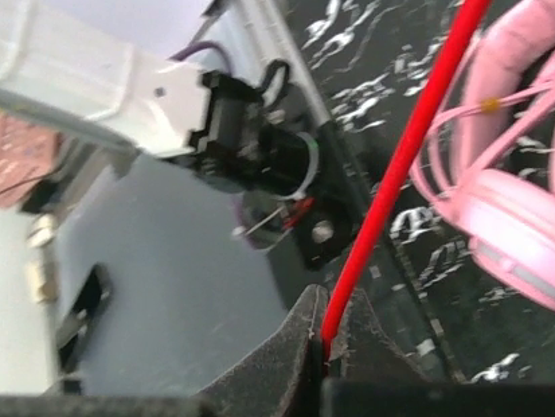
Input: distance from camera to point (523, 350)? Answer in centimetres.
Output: 36 centimetres
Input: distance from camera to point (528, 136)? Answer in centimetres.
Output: 39 centimetres
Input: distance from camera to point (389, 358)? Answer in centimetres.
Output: 9 centimetres
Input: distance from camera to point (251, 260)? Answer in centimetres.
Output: 60 centimetres
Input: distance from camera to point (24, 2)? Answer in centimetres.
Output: 38 centimetres
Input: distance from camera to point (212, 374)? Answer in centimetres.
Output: 60 centimetres
